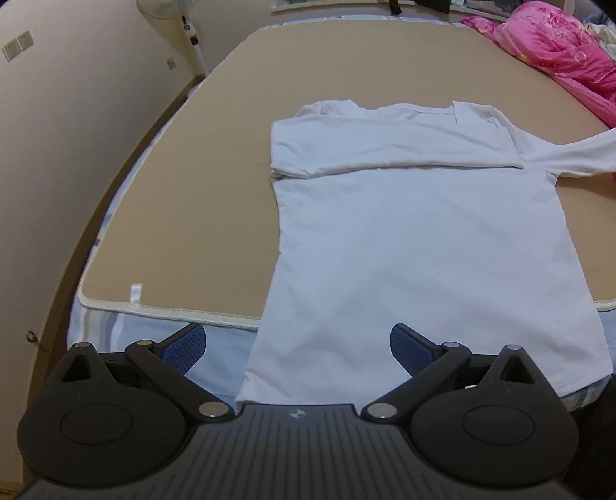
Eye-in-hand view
The camera sees the white long-sleeved shirt at x=424, y=246 at a depth of 13.0 inches.
Of the tan mat at x=193, y=185 and the spot at pixel x=77, y=145, the one in front from the camera's view is the tan mat at x=193, y=185.
The actual distance between the tan mat at x=193, y=185 and the white long-sleeved shirt at x=424, y=246 is close to 15.3 inches.
Looking at the spot at pixel x=159, y=150 and the spot at pixel x=154, y=107, the one further back is the spot at pixel x=154, y=107.
Of the spot at pixel x=354, y=113 and the spot at pixel x=392, y=187, the one nearer the lens is the spot at pixel x=392, y=187.
The spot at pixel x=397, y=81 has a depth from the camera of 24.0 inches.
From where the picture was taken, the spot at pixel x=379, y=104 is about 21.5 inches away.
